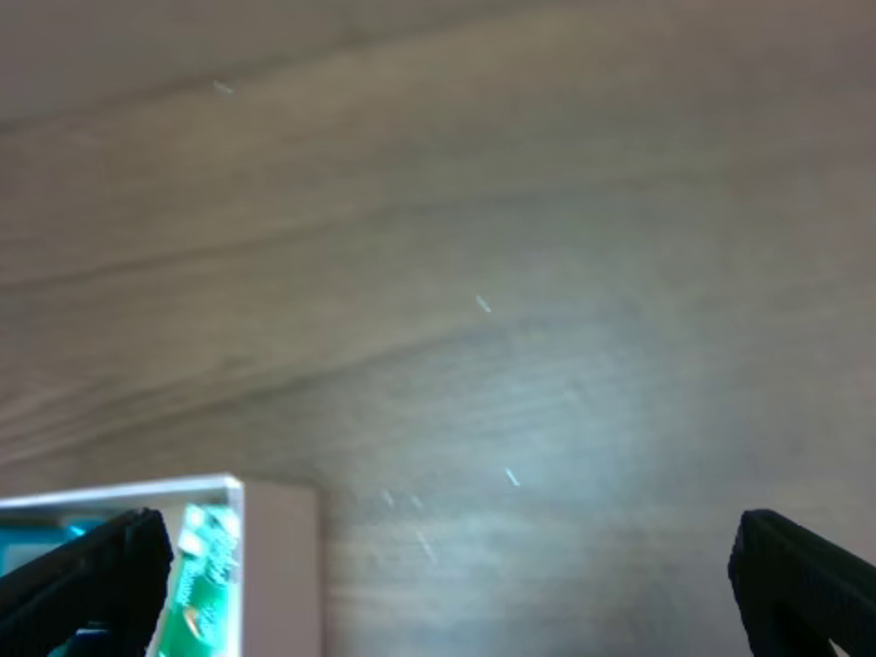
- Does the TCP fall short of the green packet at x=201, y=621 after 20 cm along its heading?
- no
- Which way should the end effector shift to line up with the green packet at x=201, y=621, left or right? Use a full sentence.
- The green packet at x=201, y=621 is positioned to the gripper's left.
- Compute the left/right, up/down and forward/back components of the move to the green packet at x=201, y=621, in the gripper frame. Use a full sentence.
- The TCP reaches the green packet at x=201, y=621 after a tool-frame translation of 13.5 cm left, 21.5 cm down and 15.7 cm forward.
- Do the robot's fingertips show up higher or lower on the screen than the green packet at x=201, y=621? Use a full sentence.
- In the photo, the robot's fingertips appear higher than the green packet at x=201, y=621.
